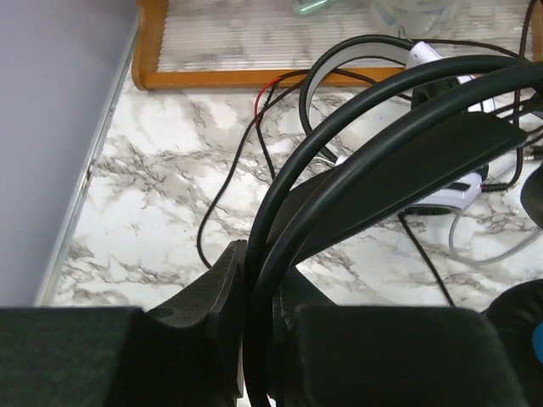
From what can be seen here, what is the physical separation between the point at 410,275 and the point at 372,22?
0.306m

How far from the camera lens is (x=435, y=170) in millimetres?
100

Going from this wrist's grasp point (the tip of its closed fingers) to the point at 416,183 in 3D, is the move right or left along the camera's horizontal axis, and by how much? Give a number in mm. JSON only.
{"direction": "right", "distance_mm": 50}

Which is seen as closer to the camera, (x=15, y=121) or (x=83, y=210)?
(x=15, y=121)

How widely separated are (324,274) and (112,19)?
48.0cm

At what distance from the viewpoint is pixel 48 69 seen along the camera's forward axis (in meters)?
0.417

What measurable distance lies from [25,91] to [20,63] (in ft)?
0.101

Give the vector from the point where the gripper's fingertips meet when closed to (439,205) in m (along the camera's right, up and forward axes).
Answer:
(0.152, 0.021, 0.141)

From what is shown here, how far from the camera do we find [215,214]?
0.410 metres

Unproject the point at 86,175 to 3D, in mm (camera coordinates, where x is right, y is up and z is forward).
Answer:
(-268, 46, 471)

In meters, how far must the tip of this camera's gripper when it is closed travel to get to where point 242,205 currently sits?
0.260

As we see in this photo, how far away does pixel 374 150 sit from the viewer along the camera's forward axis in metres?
0.090

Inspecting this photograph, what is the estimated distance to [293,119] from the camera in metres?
0.415

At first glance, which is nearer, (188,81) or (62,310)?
(62,310)

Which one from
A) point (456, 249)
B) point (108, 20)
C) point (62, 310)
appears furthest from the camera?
point (108, 20)

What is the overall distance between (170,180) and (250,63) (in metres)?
0.187

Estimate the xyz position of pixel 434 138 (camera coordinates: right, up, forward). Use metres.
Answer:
(0.052, 0.022, 0.106)

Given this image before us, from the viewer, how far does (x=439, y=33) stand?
387 mm

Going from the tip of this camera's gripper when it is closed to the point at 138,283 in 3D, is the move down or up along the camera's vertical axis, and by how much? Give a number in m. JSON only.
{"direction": "down", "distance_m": 0.076}

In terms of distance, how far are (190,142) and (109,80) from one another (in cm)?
19.8

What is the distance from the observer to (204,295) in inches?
3.34

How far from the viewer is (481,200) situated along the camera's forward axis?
358 mm

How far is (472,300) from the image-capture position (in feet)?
1.121

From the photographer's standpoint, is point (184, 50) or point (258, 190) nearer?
point (258, 190)

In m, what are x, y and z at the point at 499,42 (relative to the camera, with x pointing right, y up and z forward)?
(0.263, 0.193, 0.385)

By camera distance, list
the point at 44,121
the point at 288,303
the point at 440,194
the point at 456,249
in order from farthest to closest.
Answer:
1. the point at 44,121
2. the point at 456,249
3. the point at 440,194
4. the point at 288,303

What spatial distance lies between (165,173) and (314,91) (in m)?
0.215
